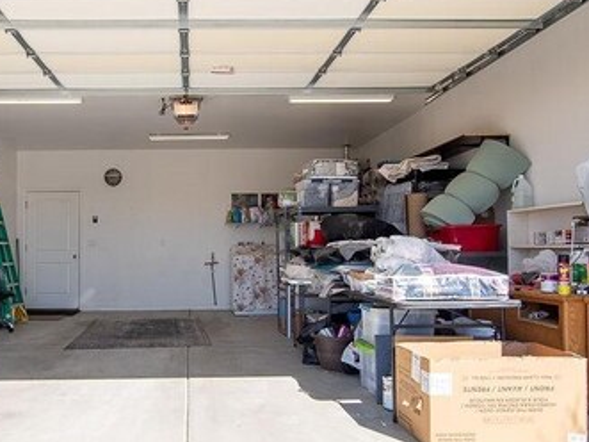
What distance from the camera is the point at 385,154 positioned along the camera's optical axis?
857 cm

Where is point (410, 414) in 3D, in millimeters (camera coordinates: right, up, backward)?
(630, -1090, -3209)

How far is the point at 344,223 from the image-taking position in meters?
5.81

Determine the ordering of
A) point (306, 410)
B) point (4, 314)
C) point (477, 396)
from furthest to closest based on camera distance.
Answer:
point (4, 314) > point (306, 410) > point (477, 396)

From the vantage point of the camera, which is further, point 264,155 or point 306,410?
point 264,155

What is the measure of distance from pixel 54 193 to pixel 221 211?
302 cm

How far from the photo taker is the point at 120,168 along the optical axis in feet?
31.0

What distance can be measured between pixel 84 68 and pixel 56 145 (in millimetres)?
4682

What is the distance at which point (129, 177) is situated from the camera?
373 inches

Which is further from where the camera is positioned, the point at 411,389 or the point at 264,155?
the point at 264,155

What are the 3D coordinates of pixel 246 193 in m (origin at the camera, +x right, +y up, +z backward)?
(-0.90, 0.49, -9.84)

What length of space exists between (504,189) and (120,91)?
12.3ft

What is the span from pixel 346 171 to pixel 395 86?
1.05m

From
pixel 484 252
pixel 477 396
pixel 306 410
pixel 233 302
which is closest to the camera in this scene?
pixel 477 396

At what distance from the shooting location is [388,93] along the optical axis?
6052mm

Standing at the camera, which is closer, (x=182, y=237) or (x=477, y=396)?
(x=477, y=396)

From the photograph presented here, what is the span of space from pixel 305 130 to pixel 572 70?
443 centimetres

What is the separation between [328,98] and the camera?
601 centimetres

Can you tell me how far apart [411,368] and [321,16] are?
7.77ft

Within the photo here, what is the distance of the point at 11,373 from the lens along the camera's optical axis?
4.34 metres

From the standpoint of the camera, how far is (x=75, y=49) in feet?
13.7

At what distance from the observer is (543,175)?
4.88 meters

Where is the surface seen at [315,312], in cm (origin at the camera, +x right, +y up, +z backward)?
(21, -102, -621)
